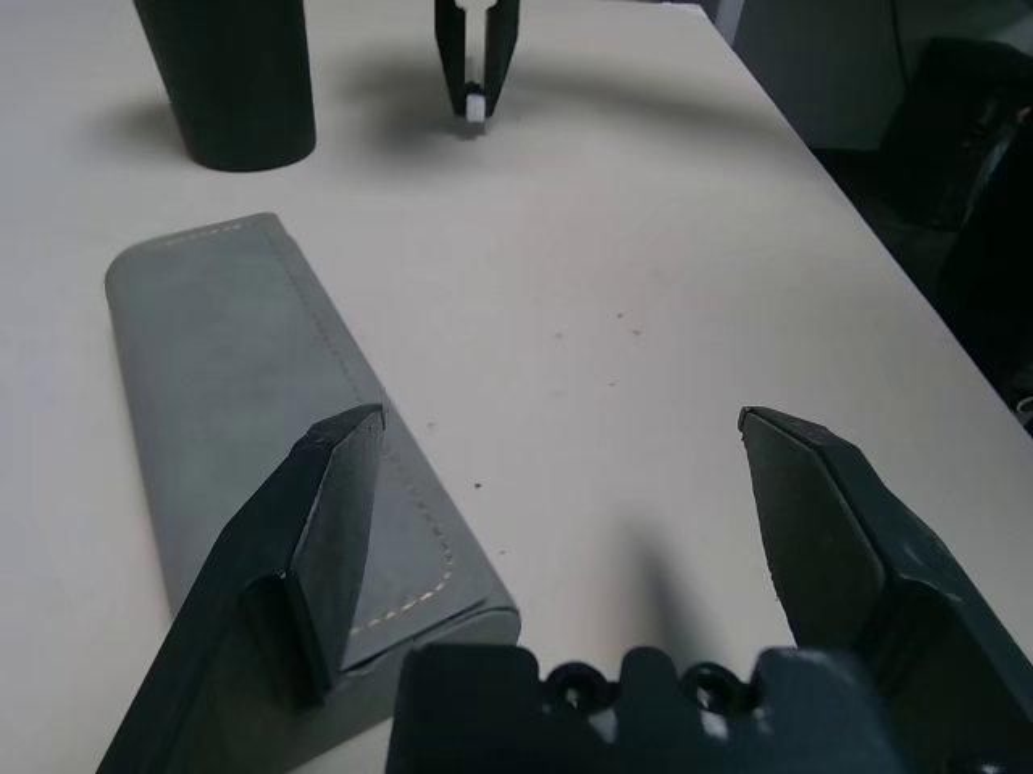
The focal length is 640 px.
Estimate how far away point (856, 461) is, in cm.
9.5
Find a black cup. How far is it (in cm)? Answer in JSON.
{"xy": [231, 57], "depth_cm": 25.5}
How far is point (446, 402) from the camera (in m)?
0.187
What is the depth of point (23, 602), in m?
0.135
